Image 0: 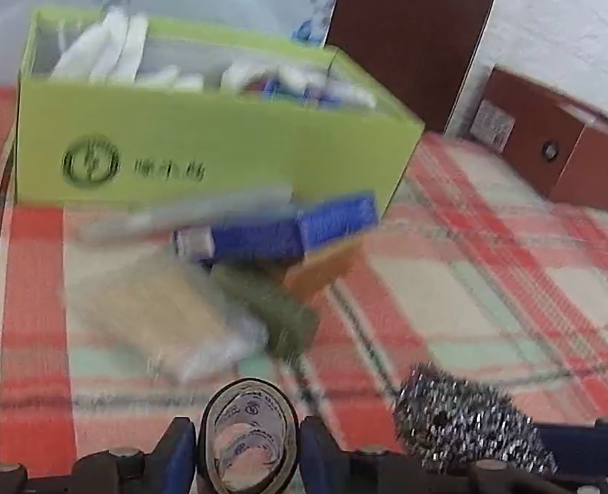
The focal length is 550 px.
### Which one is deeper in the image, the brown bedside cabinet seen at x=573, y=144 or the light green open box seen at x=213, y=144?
Of the light green open box seen at x=213, y=144 and the brown bedside cabinet seen at x=573, y=144, the one farther from the camera is the brown bedside cabinet.

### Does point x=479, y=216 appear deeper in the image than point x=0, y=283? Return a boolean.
true

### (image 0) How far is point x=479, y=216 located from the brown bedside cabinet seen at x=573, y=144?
Straight-line distance, point x=479, y=216 to the brown bedside cabinet seen at x=573, y=144: 181 mm.

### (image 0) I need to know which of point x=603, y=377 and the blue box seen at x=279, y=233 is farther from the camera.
From the camera's viewpoint, the farther of point x=603, y=377 and the blue box seen at x=279, y=233 is point x=603, y=377.

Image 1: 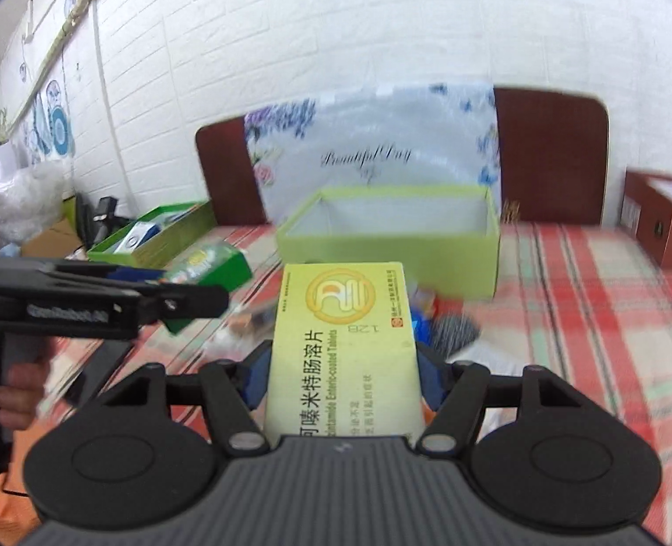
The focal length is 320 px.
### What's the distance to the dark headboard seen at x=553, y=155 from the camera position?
The camera is separated from the dark headboard seen at x=553, y=155 by 434 mm.

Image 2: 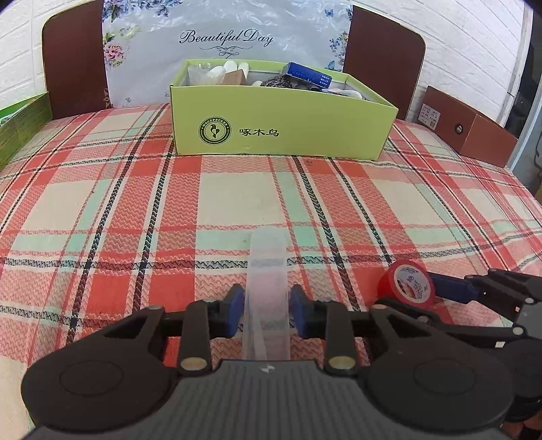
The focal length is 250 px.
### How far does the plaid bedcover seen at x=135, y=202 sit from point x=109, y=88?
The distance from point x=109, y=88 to the plaid bedcover seen at x=135, y=202 is 354 mm.

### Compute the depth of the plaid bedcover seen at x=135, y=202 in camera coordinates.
The camera sees the plaid bedcover seen at x=135, y=202 at a depth of 217 mm.

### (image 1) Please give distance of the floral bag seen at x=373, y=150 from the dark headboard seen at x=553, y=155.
The floral bag seen at x=373, y=150 and the dark headboard seen at x=553, y=155 are 322 mm apart.

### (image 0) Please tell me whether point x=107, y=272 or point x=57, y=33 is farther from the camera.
From the camera's viewpoint, the farther of point x=107, y=272 and point x=57, y=33 is point x=57, y=33.

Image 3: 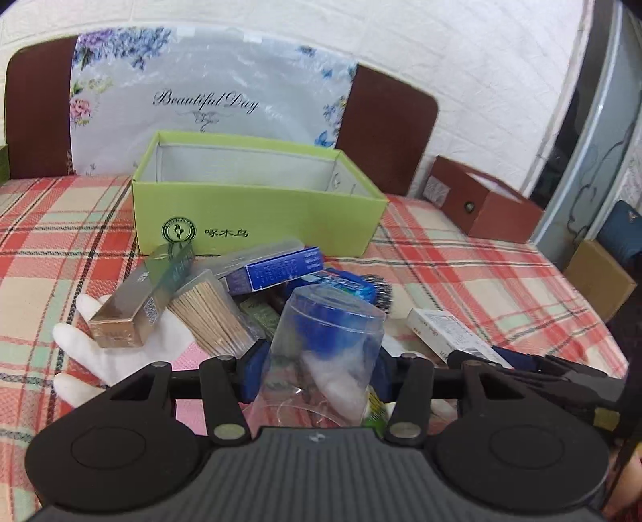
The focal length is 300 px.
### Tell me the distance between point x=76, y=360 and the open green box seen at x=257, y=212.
A string stretched from point x=76, y=360 to the open green box seen at x=257, y=212 would measure 217 mm.

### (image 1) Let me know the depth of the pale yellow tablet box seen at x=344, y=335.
The distance between the lens and the pale yellow tablet box seen at x=344, y=335 is 128 mm.

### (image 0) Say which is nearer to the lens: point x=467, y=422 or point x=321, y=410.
Checking point x=467, y=422 against point x=321, y=410, the one with less depth is point x=467, y=422.

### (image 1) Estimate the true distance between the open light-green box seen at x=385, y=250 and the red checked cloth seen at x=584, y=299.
The Euclidean distance from the open light-green box seen at x=385, y=250 to the red checked cloth seen at x=584, y=299 measures 263 mm.

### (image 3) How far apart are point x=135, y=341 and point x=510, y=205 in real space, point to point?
The segment joining point x=135, y=341 and point x=510, y=205 has a length of 670 mm.

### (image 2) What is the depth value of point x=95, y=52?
The range from the camera to point x=95, y=52 is 308 mm.

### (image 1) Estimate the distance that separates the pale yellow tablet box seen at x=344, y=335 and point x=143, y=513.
The 3D distance between the pale yellow tablet box seen at x=344, y=335 and point x=143, y=513 comes to 102 mm.

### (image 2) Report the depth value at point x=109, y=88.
The distance from the camera to point x=109, y=88 is 373 mm.

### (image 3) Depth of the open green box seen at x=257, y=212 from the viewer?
The open green box seen at x=257, y=212 has a depth from the camera of 291 mm.

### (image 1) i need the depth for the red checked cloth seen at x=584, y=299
From the lens, the red checked cloth seen at x=584, y=299 is about 321 mm away.

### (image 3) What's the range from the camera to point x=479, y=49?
The photo places point x=479, y=49 at a depth of 454 mm.

